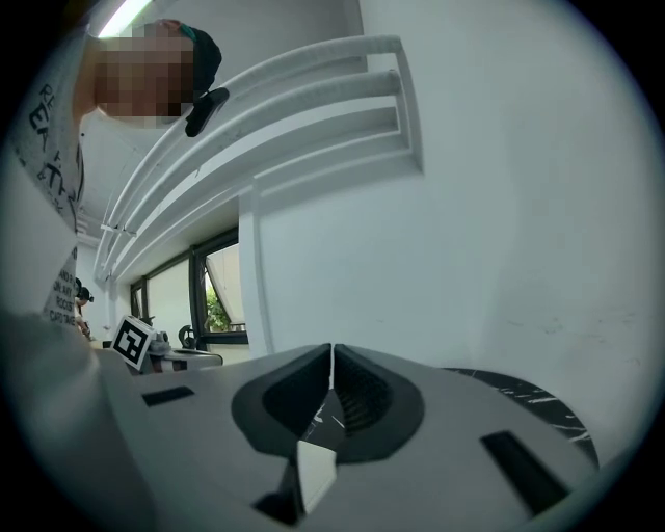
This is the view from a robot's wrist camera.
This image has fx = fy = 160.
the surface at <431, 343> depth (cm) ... 57.0
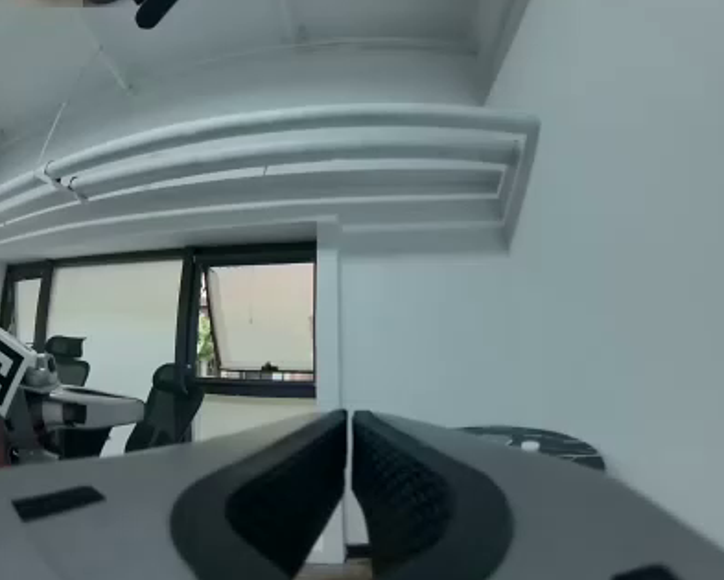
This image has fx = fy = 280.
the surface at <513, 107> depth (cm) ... 115.0
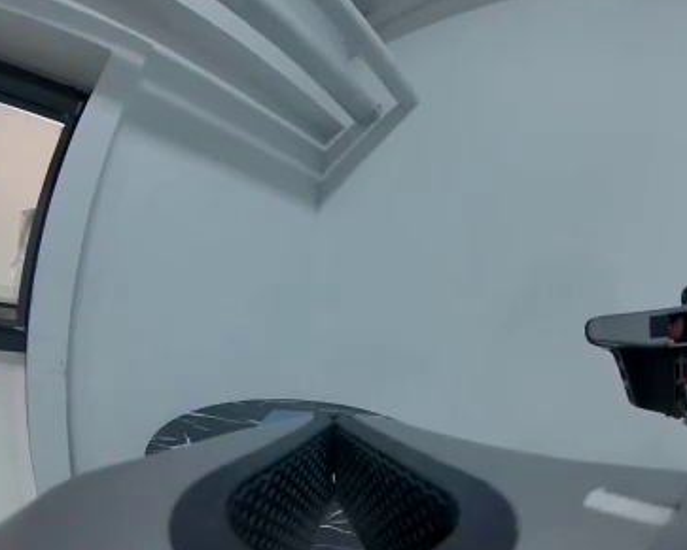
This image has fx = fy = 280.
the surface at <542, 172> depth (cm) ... 79.7
